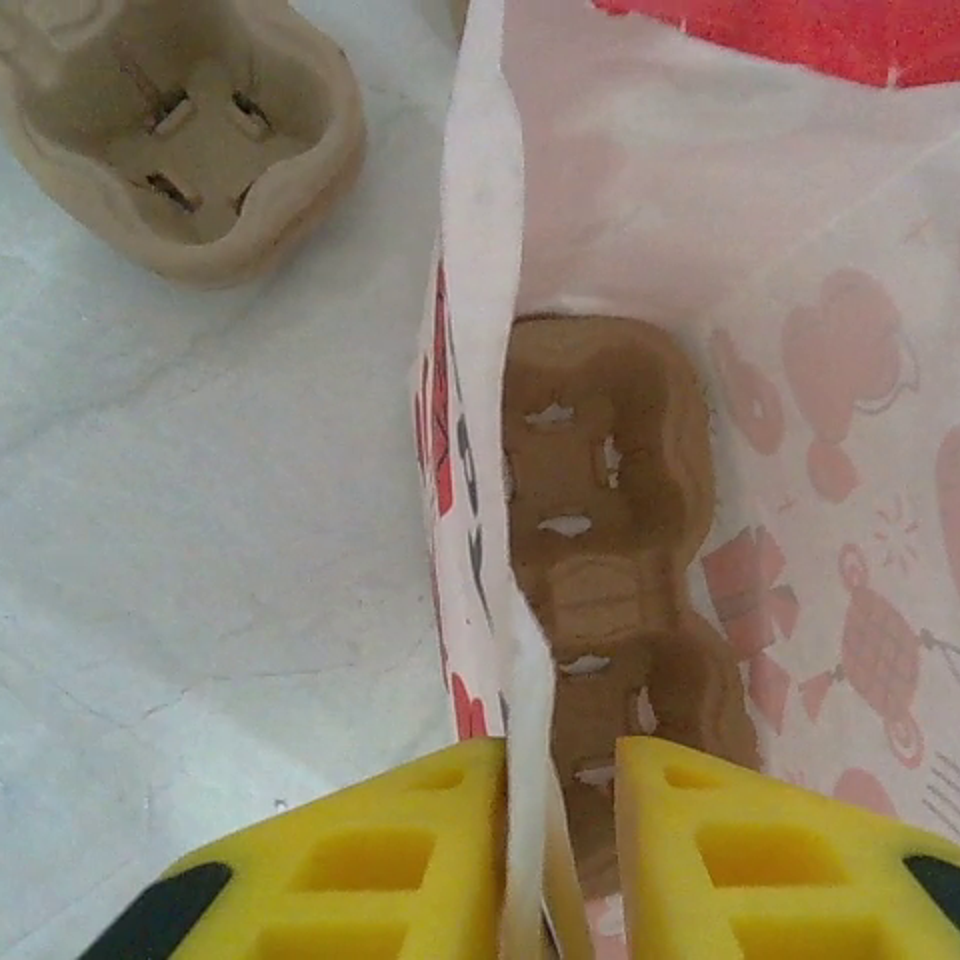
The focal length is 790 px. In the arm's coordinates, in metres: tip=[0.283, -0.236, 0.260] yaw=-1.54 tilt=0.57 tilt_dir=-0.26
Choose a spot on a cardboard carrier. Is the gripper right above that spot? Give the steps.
Cardboard carrier: pixel (599, 569)
Spot straight below the gripper: (455, 618)
Error right in the image ≈ 0.052 m
Error up in the image ≈ 0.020 m
Image right, in the arm's axes = (cos(yaw), sin(yaw)) = (cos(-1.54), sin(-1.54)) = (0.031, -1.000)
Image up, in the arm's axes = (-sin(yaw), cos(yaw)) = (1.000, 0.031)
Move = error right × image right + error up × image up = 0.052 × (0.031, -1.000) + 0.020 × (1.000, 0.031) = (0.022, -0.051) m
Goal = tip + move = (0.283, -0.236) + (0.022, -0.051) = (0.305, -0.287) m
Length of the move = √(0.022² + (-0.051)²) = 0.056 m
Lined up (within 0.02 m)? 0.056 ≥ 0.02, so no
